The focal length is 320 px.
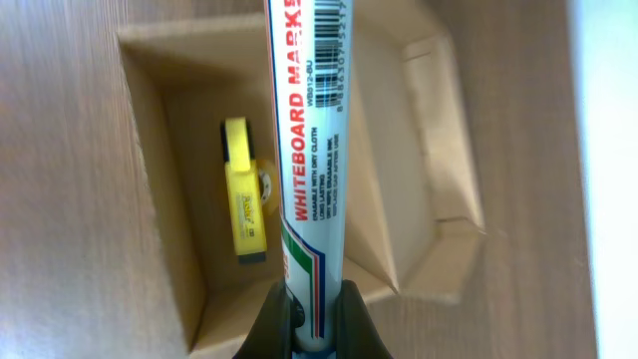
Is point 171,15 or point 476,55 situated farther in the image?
point 476,55

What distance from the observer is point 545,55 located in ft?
1.214

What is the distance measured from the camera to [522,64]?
0.363 m

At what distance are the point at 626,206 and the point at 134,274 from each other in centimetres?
49.8

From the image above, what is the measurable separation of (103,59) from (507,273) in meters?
0.448

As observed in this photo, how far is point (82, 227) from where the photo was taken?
26.4cm

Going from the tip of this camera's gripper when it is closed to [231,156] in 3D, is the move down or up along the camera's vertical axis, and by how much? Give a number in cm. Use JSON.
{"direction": "up", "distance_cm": 5.3}

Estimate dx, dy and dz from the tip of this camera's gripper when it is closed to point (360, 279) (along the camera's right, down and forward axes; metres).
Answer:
(0.032, 0.039, 0.141)

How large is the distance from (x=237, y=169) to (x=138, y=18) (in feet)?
0.525

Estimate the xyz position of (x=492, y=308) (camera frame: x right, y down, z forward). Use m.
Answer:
(0.192, 0.141, 0.348)

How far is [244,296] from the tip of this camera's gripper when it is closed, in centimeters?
19.7

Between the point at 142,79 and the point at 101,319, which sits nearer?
the point at 142,79

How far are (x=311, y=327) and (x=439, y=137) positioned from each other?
278 mm

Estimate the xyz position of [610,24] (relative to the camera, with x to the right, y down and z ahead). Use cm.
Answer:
(31.8, -16.6, 34.7)

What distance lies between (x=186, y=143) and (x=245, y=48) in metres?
0.100

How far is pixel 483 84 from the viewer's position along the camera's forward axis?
0.351 metres

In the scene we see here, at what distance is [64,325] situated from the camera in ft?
0.854

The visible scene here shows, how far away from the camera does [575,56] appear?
0.379 meters

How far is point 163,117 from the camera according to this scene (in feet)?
0.882

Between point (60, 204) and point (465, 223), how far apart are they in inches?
14.43

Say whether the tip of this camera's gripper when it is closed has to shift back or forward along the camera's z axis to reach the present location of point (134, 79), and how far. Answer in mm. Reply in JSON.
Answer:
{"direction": "forward", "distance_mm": 110}

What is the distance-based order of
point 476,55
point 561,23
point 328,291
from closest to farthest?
point 328,291
point 476,55
point 561,23

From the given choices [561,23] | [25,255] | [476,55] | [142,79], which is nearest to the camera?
[142,79]

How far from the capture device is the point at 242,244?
0.263m

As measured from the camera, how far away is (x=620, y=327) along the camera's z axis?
0.364m

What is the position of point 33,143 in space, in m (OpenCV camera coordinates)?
(-0.228, -0.029, 0.258)
